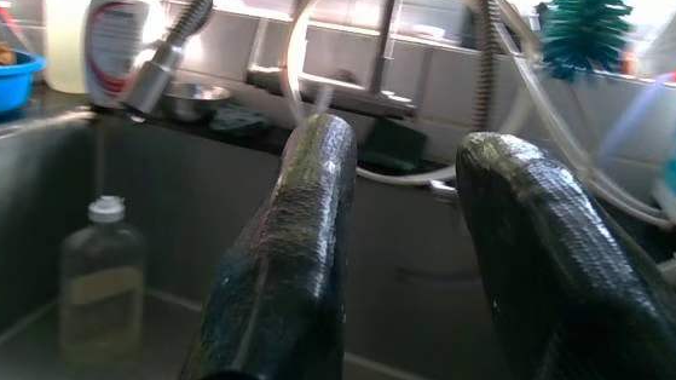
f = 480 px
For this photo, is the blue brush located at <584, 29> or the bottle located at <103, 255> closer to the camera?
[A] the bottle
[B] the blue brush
[B]
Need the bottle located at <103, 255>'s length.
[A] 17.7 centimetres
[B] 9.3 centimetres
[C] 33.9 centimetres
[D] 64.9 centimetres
[A]
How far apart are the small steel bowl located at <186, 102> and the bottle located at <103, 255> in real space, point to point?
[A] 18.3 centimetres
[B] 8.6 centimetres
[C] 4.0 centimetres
[A]
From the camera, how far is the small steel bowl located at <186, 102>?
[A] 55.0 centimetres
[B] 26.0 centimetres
[A]
